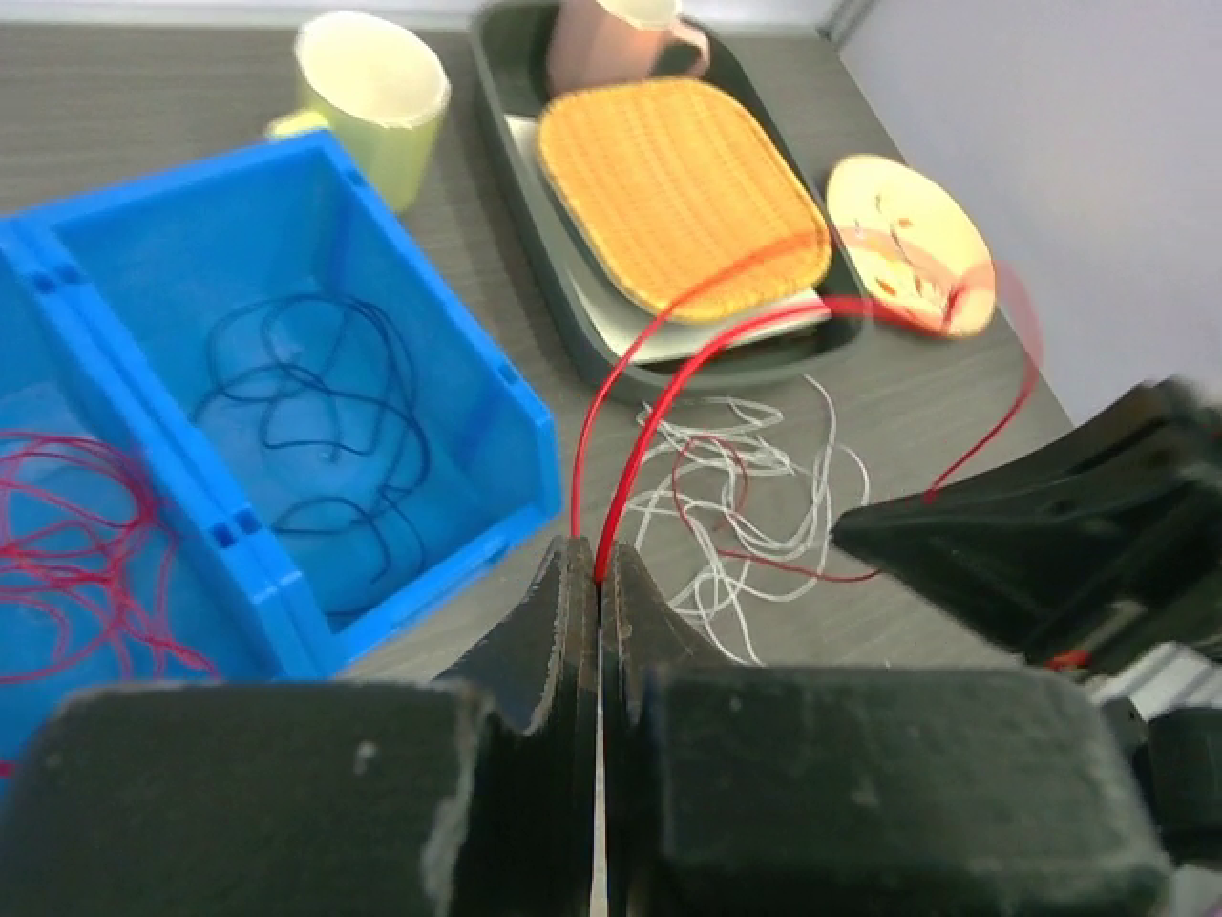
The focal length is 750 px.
The width across the blue bin at (363,434) works out to fifteen centimetres.
Based on the photo, the length of the blue bin at (363,434) is estimated at twenty-four centimetres.
The blue bin at (363,434) sits forty-five centimetres from the camera.
The distance from the camera to the tray at (510,33) comes out to fifty-eight centimetres.
